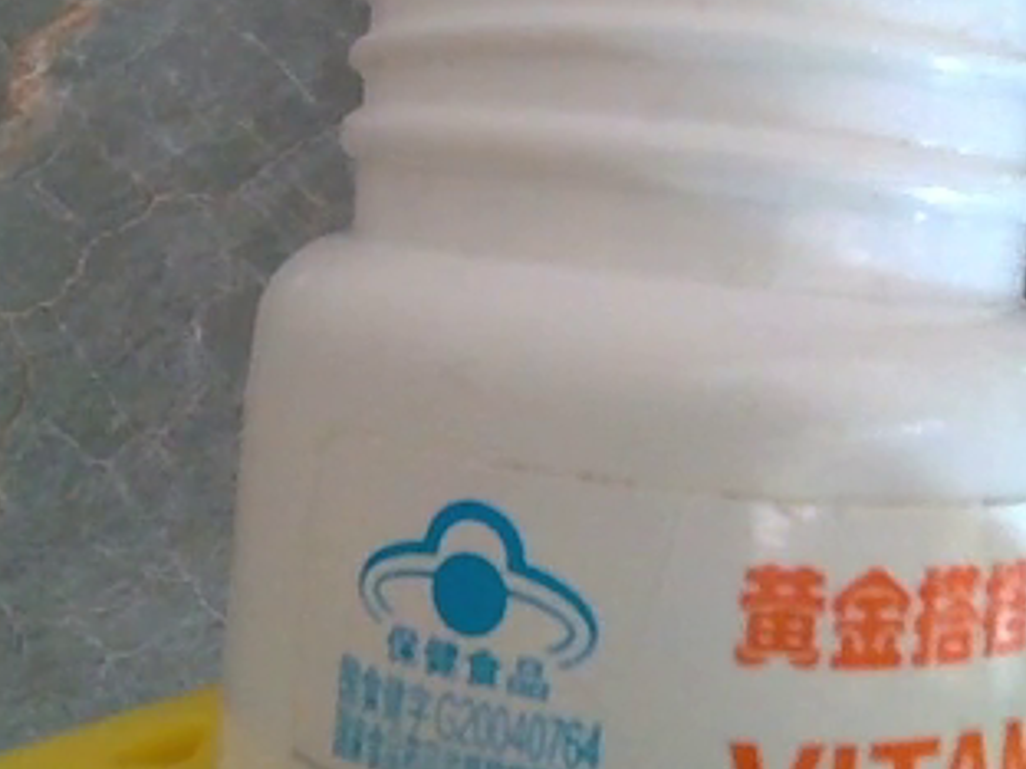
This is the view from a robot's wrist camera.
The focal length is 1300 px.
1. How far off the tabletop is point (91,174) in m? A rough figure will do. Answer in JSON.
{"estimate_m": 0.00}
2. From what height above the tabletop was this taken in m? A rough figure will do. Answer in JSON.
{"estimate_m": 0.24}
